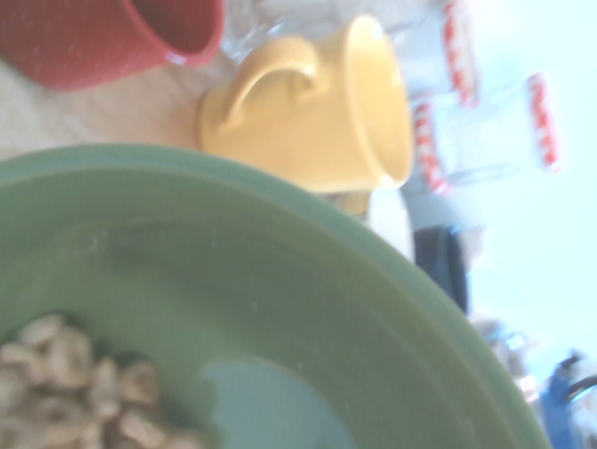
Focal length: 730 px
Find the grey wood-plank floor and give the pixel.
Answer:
not found
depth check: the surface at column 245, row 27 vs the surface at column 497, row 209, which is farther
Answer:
surface at column 497, row 209
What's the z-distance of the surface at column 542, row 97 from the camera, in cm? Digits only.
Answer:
52.9
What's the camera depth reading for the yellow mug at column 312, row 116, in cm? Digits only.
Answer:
38.4
